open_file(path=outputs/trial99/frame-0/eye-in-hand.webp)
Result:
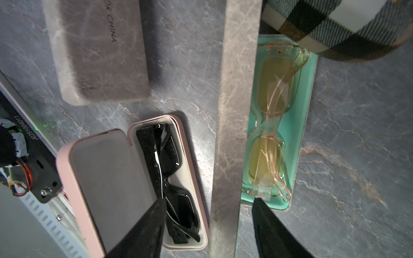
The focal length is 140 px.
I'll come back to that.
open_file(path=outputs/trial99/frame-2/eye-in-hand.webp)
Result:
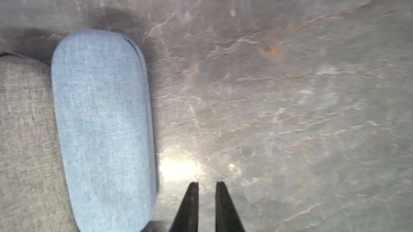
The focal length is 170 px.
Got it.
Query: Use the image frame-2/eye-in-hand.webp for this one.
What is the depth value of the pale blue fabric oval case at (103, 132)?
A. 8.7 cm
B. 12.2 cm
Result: B
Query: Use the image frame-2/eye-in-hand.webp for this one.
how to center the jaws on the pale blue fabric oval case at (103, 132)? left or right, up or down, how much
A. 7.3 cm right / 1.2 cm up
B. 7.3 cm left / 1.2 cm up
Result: B
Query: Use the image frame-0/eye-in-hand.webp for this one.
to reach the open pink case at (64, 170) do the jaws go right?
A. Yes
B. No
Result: B
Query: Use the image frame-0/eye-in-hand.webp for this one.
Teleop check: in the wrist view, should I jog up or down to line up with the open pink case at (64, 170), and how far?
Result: 1.1 cm up.
